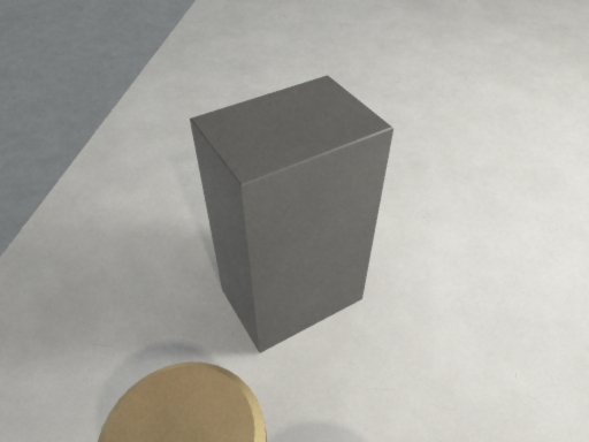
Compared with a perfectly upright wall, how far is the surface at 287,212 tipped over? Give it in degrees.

0°.

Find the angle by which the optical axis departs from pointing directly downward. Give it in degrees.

43°.

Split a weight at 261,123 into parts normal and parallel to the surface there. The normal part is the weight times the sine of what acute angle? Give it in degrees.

90°.

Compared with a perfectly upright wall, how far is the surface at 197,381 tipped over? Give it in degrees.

90°.

